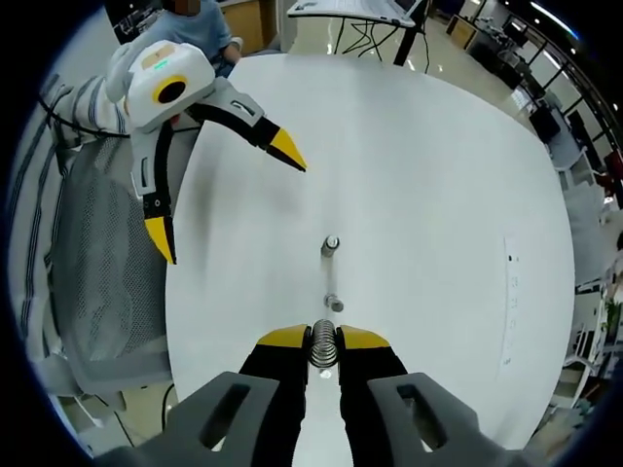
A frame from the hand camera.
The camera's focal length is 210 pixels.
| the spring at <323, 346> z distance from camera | 9.9 centimeters |
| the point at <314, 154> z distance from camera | 28.1 centimeters |
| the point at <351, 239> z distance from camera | 25.7 centimeters |
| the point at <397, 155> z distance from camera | 29.2 centimeters |
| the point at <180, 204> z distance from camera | 25.3 centimeters |
